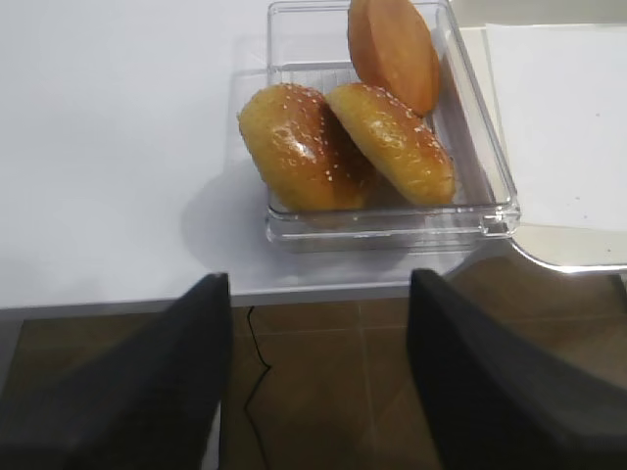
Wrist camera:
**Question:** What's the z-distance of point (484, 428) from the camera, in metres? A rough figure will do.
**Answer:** ~0.07 metres

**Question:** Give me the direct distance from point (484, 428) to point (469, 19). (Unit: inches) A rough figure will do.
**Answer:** ~16 inches

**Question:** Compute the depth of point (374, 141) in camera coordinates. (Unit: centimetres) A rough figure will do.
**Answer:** ~24 centimetres

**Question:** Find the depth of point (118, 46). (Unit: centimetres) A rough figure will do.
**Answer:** ~41 centimetres

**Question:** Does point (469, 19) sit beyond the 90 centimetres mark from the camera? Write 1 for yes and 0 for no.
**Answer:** 0

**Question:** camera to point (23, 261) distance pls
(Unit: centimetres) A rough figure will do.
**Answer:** ~30 centimetres

